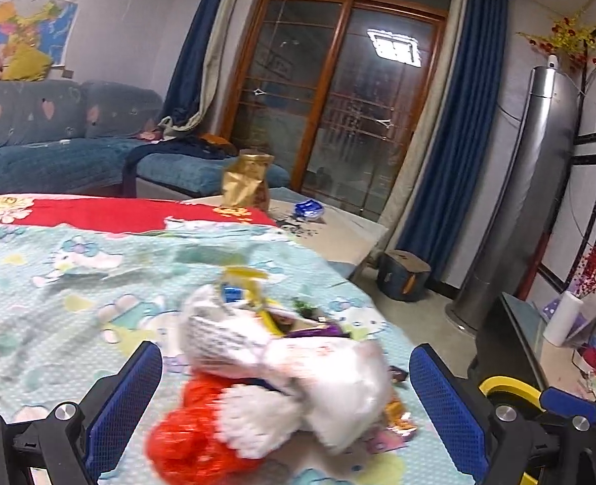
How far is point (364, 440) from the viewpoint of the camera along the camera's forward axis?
0.693ft

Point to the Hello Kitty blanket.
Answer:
(10, 313)

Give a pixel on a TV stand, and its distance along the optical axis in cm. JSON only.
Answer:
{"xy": [521, 334], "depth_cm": 85.9}

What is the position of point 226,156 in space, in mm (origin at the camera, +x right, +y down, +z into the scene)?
(-541, -663, 2291)

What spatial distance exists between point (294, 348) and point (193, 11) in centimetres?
355.2

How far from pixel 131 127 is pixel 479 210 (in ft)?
9.777

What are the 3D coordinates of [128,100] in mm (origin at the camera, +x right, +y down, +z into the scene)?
(-1567, -1357, 2384)

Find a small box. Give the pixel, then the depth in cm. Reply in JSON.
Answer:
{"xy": [403, 273], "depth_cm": 180.4}

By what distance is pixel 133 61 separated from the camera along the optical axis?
248.6 cm

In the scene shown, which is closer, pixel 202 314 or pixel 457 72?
pixel 202 314

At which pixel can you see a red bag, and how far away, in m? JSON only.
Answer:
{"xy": [196, 449], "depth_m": 0.142}

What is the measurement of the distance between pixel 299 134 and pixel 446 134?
122.9 centimetres

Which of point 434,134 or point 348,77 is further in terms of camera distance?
point 348,77

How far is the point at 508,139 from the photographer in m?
1.737

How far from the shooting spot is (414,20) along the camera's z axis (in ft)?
6.403

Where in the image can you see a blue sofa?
(10, 150)

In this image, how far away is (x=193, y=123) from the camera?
2.408 metres

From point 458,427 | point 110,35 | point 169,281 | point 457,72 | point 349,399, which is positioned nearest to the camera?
point 458,427

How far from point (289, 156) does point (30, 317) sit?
2586mm

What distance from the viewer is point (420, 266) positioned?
1.875m

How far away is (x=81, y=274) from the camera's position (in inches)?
10.93

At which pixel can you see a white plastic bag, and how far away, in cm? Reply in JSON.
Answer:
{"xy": [318, 374], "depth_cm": 16.5}

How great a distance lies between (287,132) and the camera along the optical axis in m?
2.596
